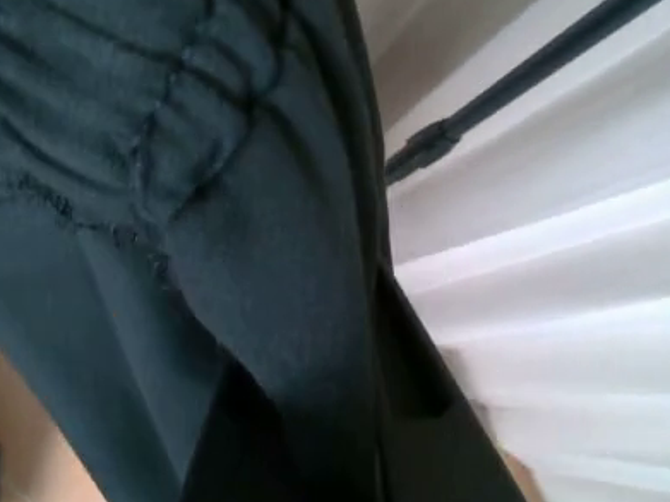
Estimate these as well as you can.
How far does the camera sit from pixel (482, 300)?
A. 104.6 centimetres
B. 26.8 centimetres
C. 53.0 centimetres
A. 104.6 centimetres
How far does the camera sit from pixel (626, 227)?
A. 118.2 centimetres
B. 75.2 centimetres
B. 75.2 centimetres
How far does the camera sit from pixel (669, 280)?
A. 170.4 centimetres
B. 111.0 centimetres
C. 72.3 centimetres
C. 72.3 centimetres
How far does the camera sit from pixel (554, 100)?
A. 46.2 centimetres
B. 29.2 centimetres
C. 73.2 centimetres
C. 73.2 centimetres
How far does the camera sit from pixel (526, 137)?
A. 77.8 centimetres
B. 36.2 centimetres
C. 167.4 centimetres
A. 77.8 centimetres
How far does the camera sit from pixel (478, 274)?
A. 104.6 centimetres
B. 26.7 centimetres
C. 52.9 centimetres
A. 104.6 centimetres
